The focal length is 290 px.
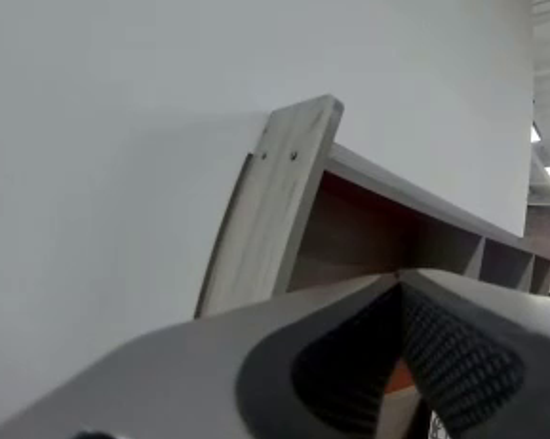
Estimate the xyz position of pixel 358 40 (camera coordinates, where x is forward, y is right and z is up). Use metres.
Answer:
(0.359, 0.112, 0.265)

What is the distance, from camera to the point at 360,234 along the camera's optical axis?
42.8cm

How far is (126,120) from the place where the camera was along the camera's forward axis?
0.881 ft

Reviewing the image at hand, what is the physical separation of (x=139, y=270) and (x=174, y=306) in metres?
0.051

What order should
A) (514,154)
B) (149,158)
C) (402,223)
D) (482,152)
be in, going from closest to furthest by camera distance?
(149,158) → (402,223) → (482,152) → (514,154)

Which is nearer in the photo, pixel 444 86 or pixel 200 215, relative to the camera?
pixel 200 215

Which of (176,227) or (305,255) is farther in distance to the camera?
(305,255)

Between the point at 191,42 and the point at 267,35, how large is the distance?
0.300ft

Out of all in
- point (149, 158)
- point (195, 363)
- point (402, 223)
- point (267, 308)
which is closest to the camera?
point (195, 363)

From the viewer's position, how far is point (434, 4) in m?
0.419

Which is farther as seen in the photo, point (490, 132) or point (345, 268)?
point (490, 132)

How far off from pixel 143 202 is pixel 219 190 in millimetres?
76

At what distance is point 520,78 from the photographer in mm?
694

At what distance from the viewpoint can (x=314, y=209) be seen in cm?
38.4

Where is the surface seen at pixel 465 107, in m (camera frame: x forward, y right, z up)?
(0.519, 0.428, 0.245)

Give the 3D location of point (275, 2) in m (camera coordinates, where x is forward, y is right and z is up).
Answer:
(0.295, -0.018, 0.260)

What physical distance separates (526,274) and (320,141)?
621 mm

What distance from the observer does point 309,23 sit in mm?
320

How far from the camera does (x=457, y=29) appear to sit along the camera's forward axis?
0.467 m

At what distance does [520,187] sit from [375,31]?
831mm

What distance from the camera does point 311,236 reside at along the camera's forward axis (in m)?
0.387

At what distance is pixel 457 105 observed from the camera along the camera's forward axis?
50.4 cm

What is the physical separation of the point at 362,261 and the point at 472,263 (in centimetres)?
16.5
